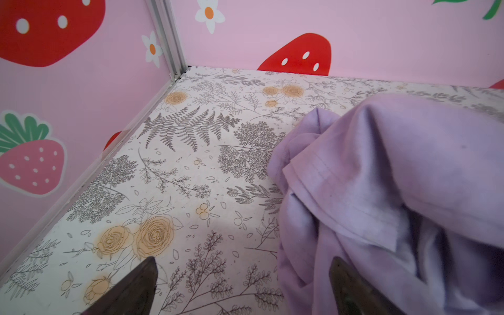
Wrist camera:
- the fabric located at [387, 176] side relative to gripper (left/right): Right.
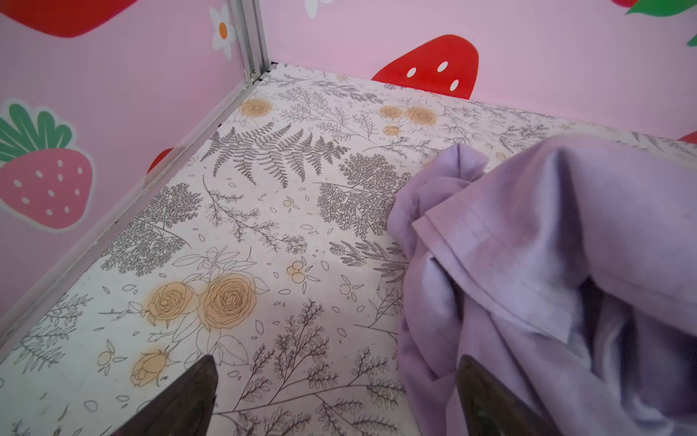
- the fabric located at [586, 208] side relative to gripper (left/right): Right.
